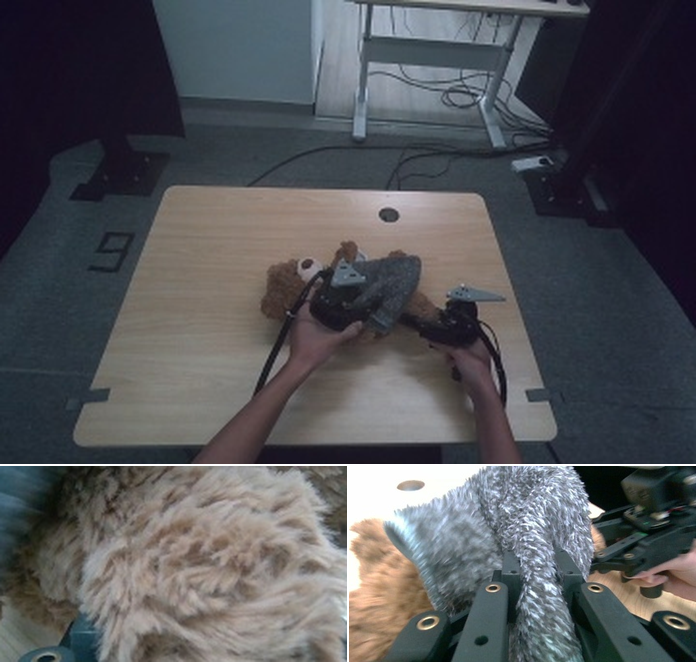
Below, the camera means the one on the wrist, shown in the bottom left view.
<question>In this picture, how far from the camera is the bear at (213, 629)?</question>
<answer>I'd estimate 65mm.</answer>
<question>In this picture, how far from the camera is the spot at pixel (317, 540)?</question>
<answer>69mm.</answer>
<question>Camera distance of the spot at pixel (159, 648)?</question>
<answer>It's about 66mm away.</answer>
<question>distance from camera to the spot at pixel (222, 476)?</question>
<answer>Estimated at 79mm.</answer>
